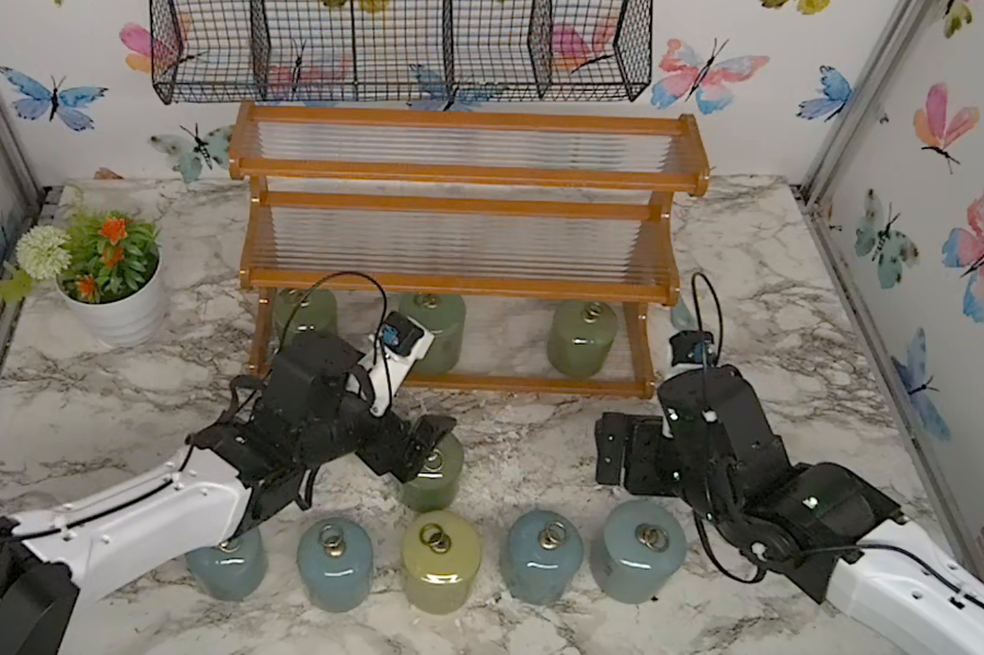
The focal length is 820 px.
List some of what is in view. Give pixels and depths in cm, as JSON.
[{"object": "yellow canister", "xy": [441, 553], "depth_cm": 80.5}, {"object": "wooden three-tier shelf", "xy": [534, 250], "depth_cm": 116.5}]
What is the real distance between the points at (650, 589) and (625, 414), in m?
0.25
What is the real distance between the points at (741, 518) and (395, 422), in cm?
29.8
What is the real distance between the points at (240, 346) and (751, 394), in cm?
64.8
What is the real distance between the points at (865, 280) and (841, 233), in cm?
9.7
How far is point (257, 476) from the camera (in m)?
0.62
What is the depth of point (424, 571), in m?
0.81
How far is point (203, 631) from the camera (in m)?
0.84
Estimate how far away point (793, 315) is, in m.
1.10
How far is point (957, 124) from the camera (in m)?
0.97
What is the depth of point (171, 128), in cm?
118.4
